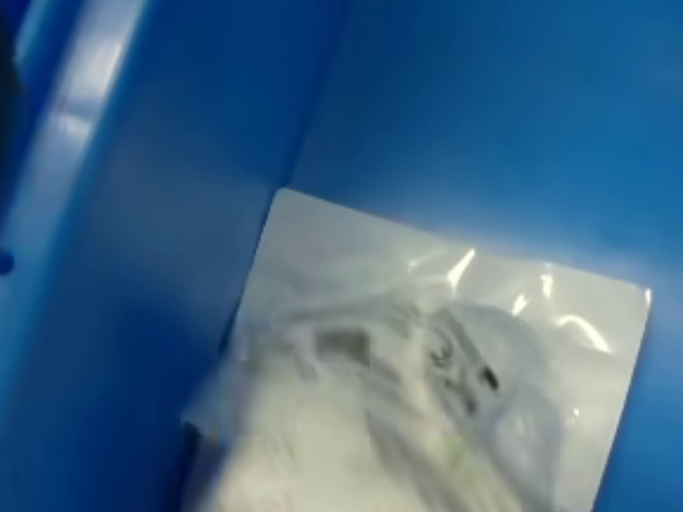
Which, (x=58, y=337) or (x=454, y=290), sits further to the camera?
(x=454, y=290)

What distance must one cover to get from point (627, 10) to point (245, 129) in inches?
3.63

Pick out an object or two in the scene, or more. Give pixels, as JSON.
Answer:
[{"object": "cotton packet", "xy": [418, 496]}]

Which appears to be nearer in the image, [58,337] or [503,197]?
[58,337]

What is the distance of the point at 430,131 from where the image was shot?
0.900 ft

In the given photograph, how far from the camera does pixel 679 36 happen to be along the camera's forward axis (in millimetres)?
280

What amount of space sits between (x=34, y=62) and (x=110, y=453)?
0.06 metres

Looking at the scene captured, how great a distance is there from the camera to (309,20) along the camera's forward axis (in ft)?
0.84

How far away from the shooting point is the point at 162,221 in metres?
0.20

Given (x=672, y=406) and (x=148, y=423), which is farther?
(x=672, y=406)

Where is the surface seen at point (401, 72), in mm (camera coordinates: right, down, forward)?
(12, -35, 279)

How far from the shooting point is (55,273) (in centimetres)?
16.2

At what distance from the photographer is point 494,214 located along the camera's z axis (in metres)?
0.27

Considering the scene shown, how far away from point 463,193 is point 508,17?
3.8cm

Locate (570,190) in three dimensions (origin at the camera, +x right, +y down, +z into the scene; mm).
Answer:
(42, -12, 270)

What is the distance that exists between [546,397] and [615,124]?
0.06m

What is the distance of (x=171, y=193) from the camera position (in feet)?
0.65

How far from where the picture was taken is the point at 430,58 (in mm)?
280
